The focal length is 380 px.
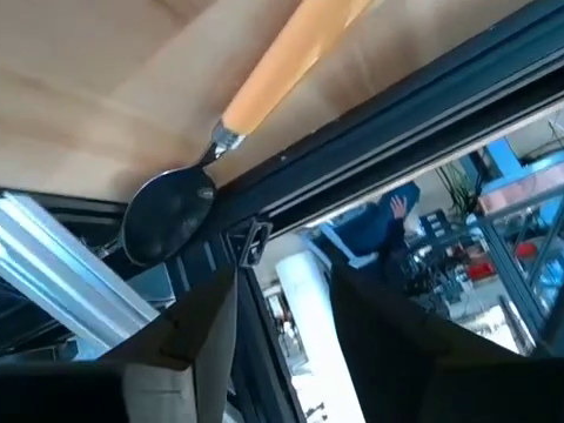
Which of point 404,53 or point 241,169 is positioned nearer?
point 404,53

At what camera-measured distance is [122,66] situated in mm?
102

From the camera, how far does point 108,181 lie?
0.163 meters

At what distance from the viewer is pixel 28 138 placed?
0.115 metres

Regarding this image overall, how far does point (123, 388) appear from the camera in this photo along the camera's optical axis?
0.033 meters

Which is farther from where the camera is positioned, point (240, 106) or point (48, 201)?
point (48, 201)

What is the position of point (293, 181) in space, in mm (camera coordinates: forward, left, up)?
(196, -5, 15)

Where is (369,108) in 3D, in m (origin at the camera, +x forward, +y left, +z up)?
(0.180, -0.040, 0.048)

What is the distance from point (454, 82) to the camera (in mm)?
166

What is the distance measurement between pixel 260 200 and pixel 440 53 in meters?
0.105

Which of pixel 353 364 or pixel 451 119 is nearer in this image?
pixel 353 364

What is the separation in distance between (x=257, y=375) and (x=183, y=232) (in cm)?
8.3

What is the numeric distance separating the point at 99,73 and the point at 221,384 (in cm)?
8.7

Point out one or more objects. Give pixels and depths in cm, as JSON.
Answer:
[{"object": "orange-handled spoon", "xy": [274, 81], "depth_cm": 11.9}]

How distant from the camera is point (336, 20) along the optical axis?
0.345 ft

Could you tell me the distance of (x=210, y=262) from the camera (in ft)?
0.676

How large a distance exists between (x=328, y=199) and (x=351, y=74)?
0.246 ft

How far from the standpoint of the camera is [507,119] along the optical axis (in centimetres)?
17.4
